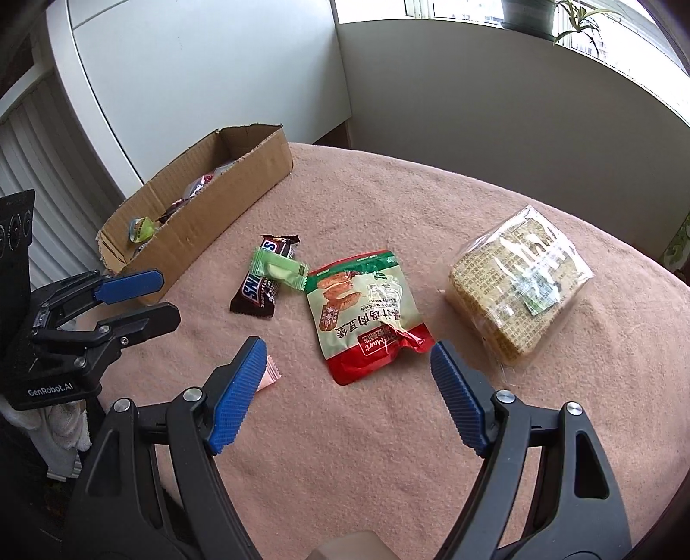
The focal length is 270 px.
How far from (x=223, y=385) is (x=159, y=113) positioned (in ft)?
1.482

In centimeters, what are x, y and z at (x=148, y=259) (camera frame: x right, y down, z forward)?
(-18.3, -1.1, 19.5)

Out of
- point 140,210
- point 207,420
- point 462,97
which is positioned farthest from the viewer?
point 462,97

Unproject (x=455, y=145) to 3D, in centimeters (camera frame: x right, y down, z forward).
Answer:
(29.6, -34.3, 62.0)

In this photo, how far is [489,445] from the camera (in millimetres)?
55

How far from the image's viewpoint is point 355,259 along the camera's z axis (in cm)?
21.8

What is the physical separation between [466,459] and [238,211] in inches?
12.12

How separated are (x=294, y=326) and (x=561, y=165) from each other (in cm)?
70.8

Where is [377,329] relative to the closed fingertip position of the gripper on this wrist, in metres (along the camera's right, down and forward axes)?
(0.018, 0.000, 0.037)

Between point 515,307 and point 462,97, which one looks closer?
point 515,307

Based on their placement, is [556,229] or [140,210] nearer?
[556,229]

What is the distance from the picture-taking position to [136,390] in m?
0.166

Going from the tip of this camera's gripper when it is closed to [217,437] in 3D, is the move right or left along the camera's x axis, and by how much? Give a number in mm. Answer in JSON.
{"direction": "left", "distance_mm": 39}

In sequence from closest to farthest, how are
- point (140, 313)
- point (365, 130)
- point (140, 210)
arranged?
point (140, 313)
point (140, 210)
point (365, 130)

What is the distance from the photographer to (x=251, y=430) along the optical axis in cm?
14.5

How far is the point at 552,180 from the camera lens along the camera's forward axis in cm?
50.7

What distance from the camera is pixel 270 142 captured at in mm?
267

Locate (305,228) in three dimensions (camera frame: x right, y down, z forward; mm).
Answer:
(-40, -42, 253)

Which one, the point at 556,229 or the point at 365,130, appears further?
the point at 365,130

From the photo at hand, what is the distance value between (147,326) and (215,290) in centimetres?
10.3

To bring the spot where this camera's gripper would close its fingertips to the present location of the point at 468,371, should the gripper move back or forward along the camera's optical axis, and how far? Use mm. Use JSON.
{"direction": "back", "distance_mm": 45}

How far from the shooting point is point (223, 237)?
26.6 centimetres

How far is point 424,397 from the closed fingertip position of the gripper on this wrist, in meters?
0.065

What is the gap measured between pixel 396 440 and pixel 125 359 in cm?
25.8

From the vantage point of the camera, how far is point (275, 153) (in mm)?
283

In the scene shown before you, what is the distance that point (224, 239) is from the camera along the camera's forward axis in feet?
0.862

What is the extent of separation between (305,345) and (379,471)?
0.099m
